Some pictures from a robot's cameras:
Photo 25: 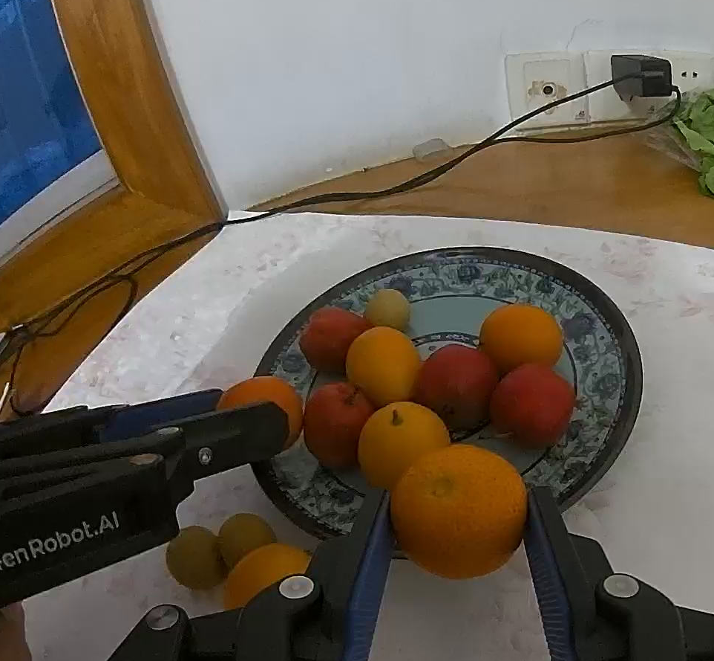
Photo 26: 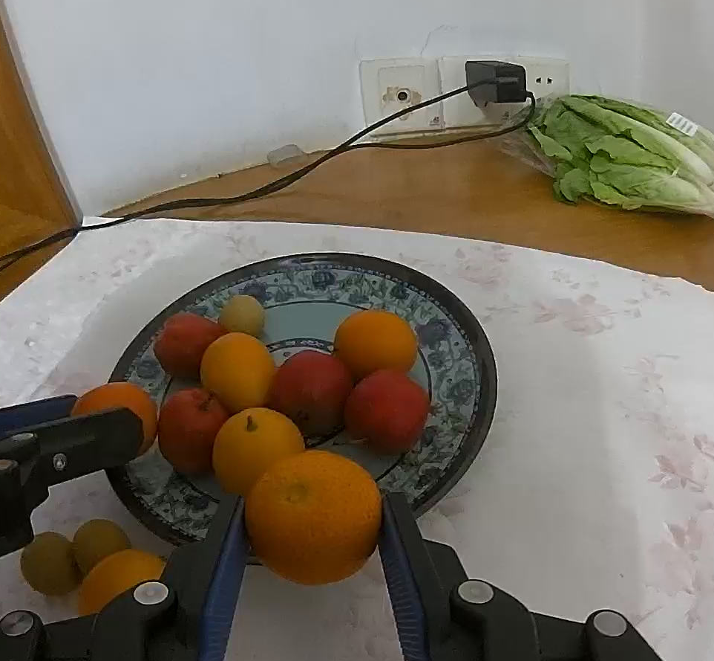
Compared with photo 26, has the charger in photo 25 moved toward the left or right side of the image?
Right
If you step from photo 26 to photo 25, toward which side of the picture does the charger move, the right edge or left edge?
Right edge
